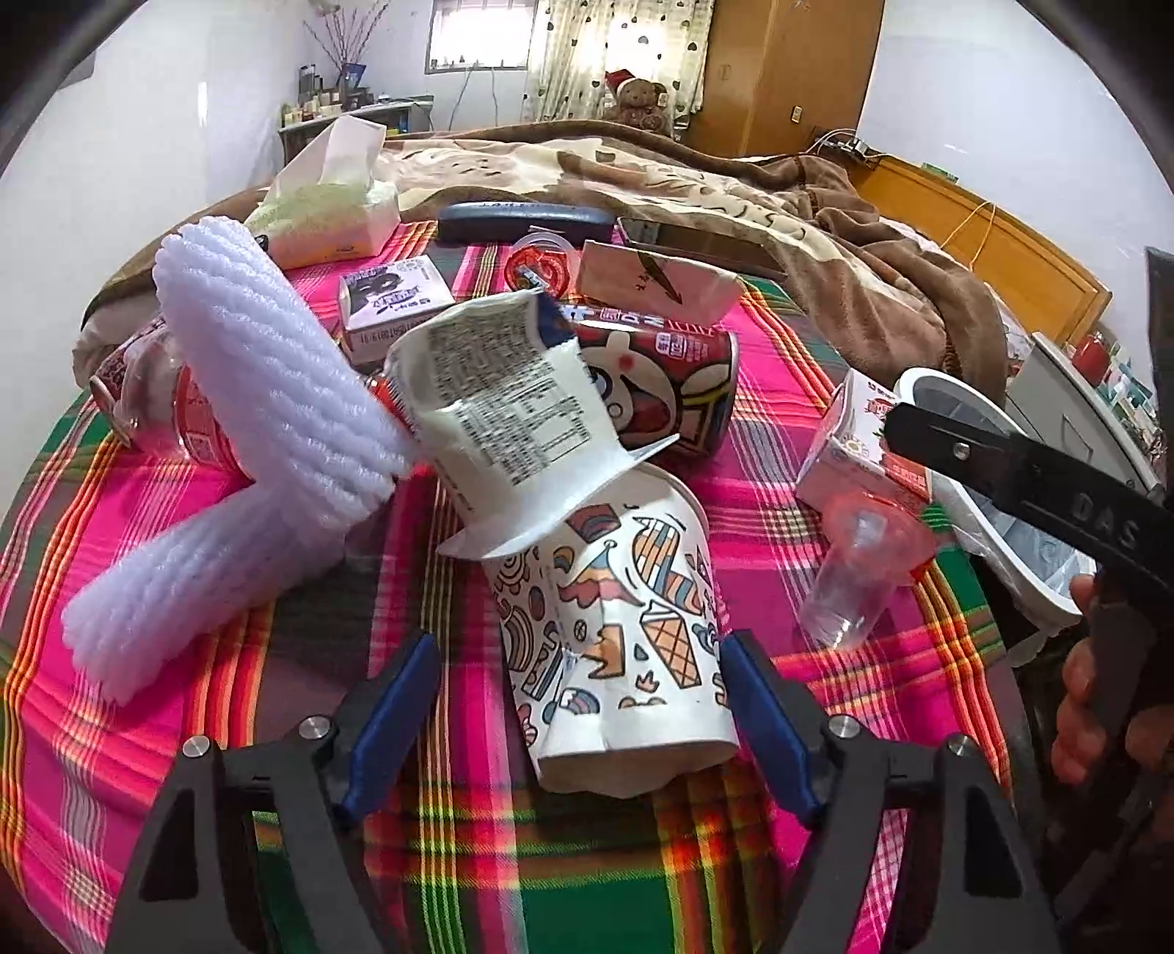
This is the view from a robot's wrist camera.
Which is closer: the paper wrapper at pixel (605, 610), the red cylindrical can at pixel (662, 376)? the paper wrapper
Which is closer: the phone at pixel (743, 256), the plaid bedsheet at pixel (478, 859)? the plaid bedsheet
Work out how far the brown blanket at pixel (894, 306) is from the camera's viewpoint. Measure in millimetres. 592 millimetres
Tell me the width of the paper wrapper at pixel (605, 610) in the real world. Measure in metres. 0.053 metres
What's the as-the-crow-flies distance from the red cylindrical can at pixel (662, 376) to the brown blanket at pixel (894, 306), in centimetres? 75.9 centimetres
